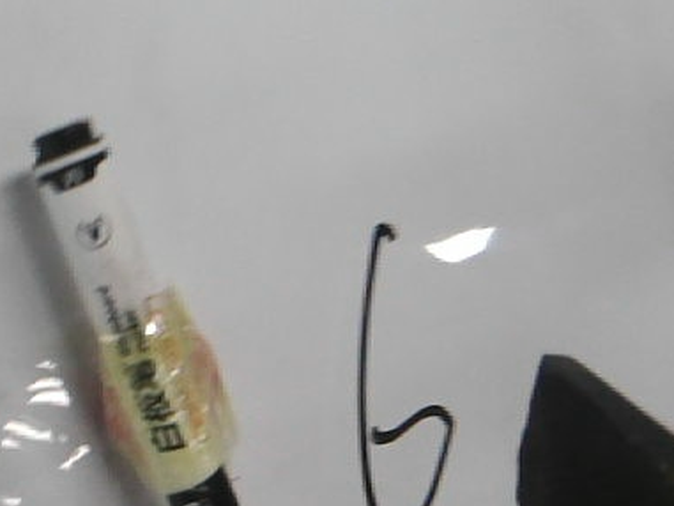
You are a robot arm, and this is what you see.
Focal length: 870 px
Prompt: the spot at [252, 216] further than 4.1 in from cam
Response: Yes

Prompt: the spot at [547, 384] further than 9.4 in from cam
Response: No

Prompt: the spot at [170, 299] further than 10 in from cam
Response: No

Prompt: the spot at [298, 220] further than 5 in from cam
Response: Yes

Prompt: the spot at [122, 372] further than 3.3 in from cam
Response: Yes

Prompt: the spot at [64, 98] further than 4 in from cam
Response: Yes

